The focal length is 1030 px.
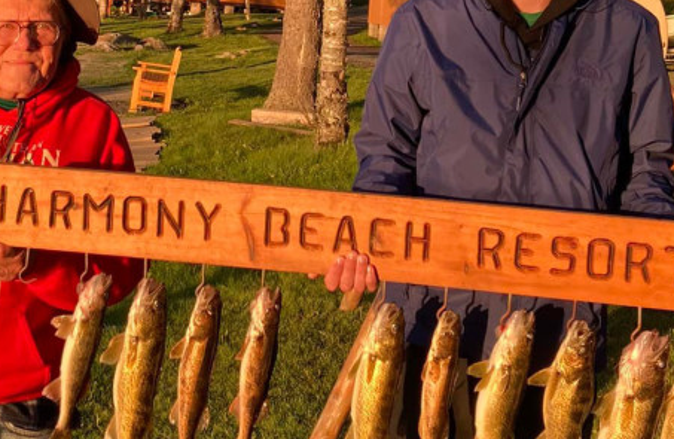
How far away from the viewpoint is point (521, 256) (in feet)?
9.58

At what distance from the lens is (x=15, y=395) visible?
127 inches

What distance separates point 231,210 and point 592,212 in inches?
41.4

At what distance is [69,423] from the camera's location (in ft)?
9.89

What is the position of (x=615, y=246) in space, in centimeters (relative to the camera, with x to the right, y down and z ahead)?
(76, 7, 289)

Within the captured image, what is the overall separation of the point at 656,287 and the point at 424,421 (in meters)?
0.78

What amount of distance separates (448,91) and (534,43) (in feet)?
1.00

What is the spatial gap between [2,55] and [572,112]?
183 cm

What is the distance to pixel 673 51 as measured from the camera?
28079 mm

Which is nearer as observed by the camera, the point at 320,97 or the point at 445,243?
the point at 445,243

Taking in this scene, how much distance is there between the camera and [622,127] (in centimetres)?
335

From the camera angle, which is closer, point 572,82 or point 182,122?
point 572,82

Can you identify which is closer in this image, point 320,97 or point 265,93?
point 320,97

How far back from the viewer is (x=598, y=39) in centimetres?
324

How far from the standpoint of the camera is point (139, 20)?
53514 millimetres

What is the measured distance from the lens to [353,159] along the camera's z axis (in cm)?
1279

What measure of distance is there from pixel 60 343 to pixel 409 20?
1.56 meters

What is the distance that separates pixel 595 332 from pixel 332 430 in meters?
1.30

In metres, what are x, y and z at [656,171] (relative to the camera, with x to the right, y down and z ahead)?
(1.00, -0.15, 3.31)

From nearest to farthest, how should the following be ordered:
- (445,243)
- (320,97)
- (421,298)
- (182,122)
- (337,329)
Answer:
(445,243) < (421,298) < (337,329) < (320,97) < (182,122)

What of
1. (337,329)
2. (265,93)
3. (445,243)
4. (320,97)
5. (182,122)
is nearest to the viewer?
(445,243)

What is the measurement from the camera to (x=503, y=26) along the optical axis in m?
3.24

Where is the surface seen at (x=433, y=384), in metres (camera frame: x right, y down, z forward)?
(0.28, 0.47, 3.02)
